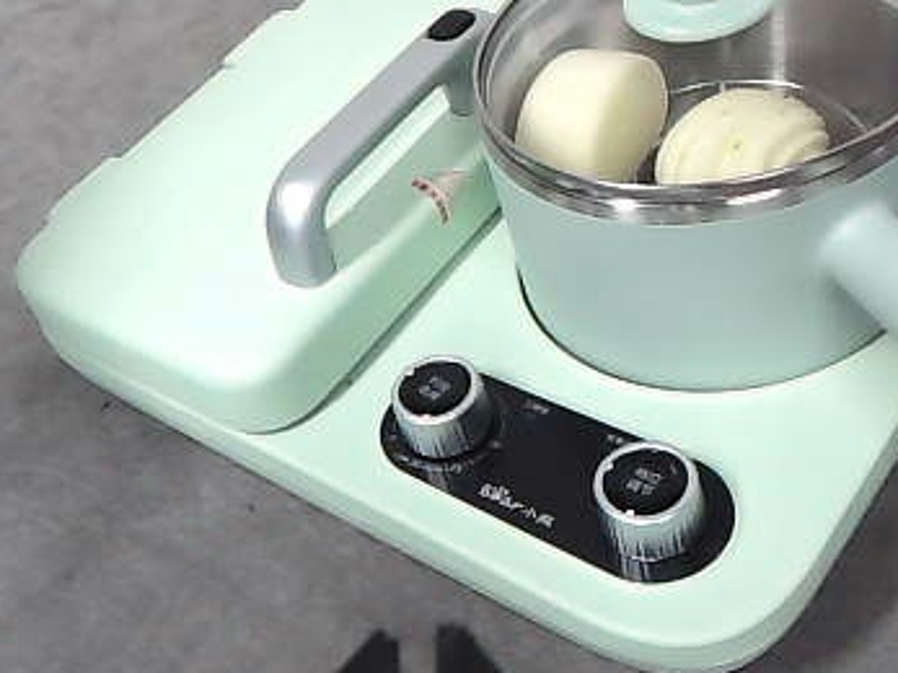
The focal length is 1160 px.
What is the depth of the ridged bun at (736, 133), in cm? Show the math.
True size: about 5.4 cm
Edge pixels: (658, 147), (824, 119)
Size in pixels = sqrt((824 - 658)^2 + (147 - 119)^2) = 168 px
Distance = focal length * true size / size in pixels = 1160 * 5.4 / 168 = 37.3 cm
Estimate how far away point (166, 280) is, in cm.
46.2
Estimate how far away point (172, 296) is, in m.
0.457
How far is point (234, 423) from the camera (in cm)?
43.9
